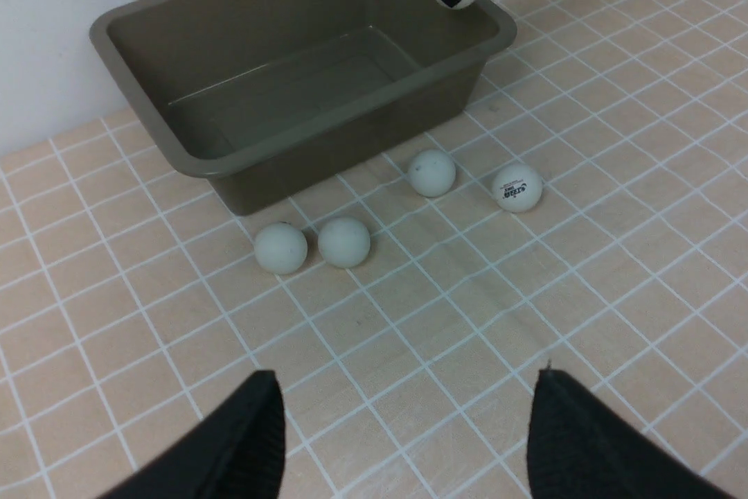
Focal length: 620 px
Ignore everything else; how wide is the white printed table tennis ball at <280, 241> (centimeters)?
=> about 3.8 cm
